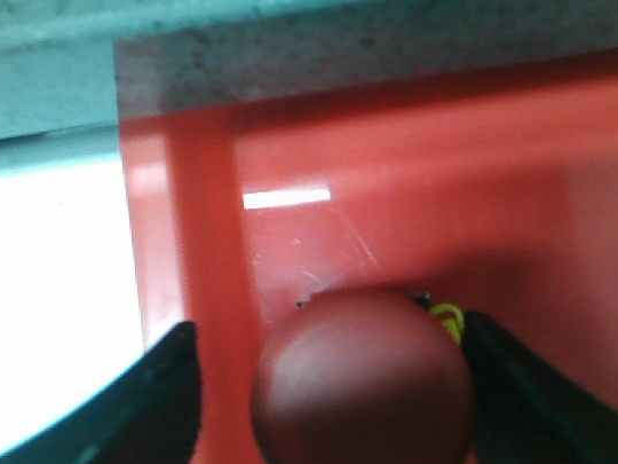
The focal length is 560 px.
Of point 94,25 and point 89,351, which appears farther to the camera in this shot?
point 89,351

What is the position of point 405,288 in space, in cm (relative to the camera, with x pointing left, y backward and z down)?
(-2.9, -16.9, 1.7)

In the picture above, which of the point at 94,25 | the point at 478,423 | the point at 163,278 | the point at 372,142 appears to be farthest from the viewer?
the point at 372,142

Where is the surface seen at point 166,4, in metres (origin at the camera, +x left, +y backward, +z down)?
(0.021, -0.085, -0.034)

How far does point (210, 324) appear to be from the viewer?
150 millimetres

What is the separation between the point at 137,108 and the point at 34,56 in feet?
0.098

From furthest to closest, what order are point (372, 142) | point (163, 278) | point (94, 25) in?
point (372, 142) → point (163, 278) → point (94, 25)

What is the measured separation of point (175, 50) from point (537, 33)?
0.066 m

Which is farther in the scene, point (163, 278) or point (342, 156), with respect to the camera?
point (342, 156)

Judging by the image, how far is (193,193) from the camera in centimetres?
15.4

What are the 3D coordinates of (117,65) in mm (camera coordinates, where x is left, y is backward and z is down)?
(33, -96, -28)

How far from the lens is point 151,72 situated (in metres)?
0.101

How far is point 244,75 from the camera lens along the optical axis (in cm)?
10.7

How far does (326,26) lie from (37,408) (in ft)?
0.496

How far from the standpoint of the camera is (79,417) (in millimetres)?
81

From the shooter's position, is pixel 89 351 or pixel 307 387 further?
pixel 89 351

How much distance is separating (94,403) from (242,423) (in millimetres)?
78

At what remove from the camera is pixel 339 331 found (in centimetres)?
9.2

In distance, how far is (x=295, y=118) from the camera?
172 mm

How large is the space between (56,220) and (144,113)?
0.077 meters

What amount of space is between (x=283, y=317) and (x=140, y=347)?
0.149 feet

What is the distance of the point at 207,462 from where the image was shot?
142 mm

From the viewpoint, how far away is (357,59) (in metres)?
0.106
